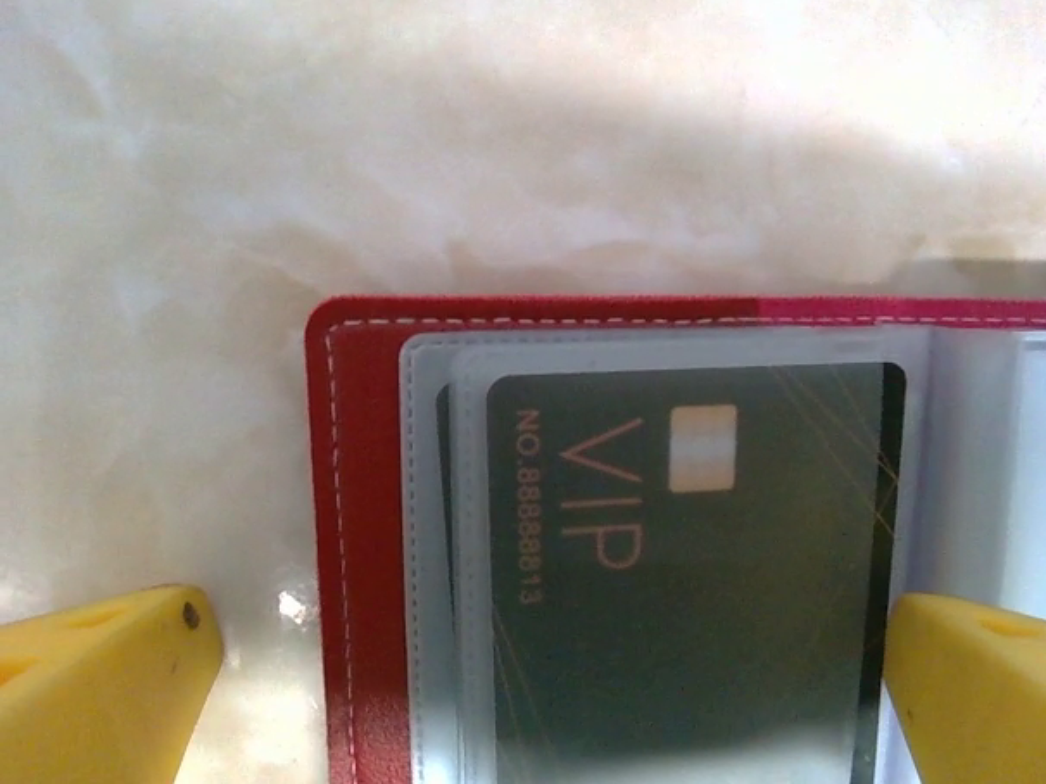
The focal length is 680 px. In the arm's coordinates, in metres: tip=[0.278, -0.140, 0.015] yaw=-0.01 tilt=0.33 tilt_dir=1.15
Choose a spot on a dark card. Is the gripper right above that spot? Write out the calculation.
Dark card: pixel (693, 520)
Going straight down, the gripper lands at: (546, 623)
Offset right in the image ≈ 0.016 m
Offset up in the image ≈ 0.019 m
Image right, in the arm's axes = (cos(yaw), sin(yaw)) = (cos(-0.01), sin(-0.01)) = (1.000, -0.010)
Image up, in the arm's axes = (-sin(yaw), cos(yaw)) = (0.010, 1.000)
Move = offset right · image right + offset up · image up = 0.016 · (1.000, -0.010) + 0.019 · (0.010, 1.000) = (0.016, 0.019) m
Target = tip + move = (0.278, -0.140) + (0.016, 0.019) = (0.294, -0.121) m
Distance to move = √(0.016² + 0.019²) = 0.025 m
Lined up (within 0.02 m)? 0.025 ≥ 0.02, so no
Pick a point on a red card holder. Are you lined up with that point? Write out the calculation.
Red card holder: pixel (358, 335)
Going straight down, the gripper lands at: (546, 623)
Offset right in the image ≈ -0.023 m
Offset up in the image ≈ 0.040 m
Image right, in the arm's axes = (cos(yaw), sin(yaw)) = (cos(-0.01), sin(-0.01)) = (1.000, -0.010)
Image up, in the arm's axes = (-sin(yaw), cos(yaw)) = (0.010, 1.000)
Move = offset right · image right + offset up · image up = -0.023 · (1.000, -0.010) + 0.040 · (0.010, 1.000) = (-0.023, 0.040) m
Target = tip + move = (0.278, -0.140) + (-0.023, 0.040) = (0.255, -0.100) m
Distance to move = √((-0.023)² + 0.040²) = 0.046 m
Lined up (within 0.02 m)? 0.046 ≥ 0.02, so no
